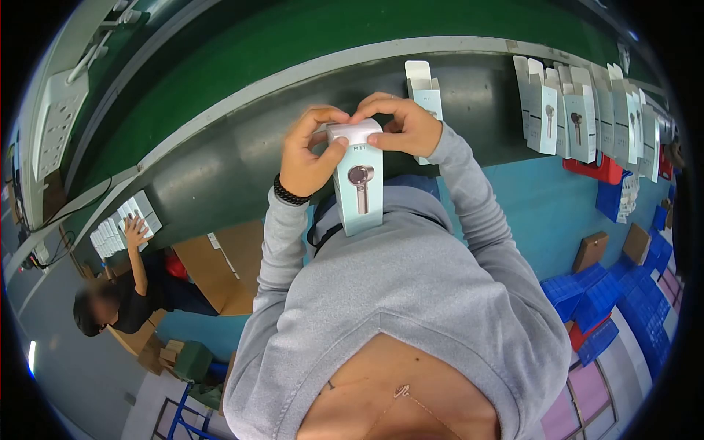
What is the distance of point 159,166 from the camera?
520 millimetres

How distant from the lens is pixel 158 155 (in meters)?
0.501

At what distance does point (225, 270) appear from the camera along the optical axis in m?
1.359

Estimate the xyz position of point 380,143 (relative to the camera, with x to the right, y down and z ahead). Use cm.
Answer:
(3.8, -9.1, 23.8)

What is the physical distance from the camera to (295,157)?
238 millimetres

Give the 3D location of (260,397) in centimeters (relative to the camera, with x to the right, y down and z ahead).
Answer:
(-7.9, 15.8, 15.2)

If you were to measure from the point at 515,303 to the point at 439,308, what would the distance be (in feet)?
0.282

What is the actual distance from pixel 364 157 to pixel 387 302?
0.571 ft

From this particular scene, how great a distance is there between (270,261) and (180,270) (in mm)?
1297

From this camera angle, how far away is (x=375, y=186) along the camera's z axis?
30.2 cm

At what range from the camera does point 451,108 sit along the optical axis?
1.433ft

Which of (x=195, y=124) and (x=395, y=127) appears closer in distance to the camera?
(x=395, y=127)

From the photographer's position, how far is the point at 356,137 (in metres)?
0.242

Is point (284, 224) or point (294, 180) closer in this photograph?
point (294, 180)

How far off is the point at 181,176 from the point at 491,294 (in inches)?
30.16

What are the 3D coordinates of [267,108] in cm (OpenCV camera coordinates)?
(-18.2, -27.1, 45.0)

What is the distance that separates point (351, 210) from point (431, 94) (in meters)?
0.300

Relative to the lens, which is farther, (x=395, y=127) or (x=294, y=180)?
(x=395, y=127)

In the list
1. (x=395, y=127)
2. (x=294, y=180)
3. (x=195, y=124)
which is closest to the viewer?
(x=294, y=180)

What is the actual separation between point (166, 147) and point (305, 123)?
1.897ft

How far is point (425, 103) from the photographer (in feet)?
1.272

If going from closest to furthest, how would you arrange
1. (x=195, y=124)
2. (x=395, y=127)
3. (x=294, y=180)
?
(x=294, y=180)
(x=395, y=127)
(x=195, y=124)

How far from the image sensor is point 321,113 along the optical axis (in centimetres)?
22.0
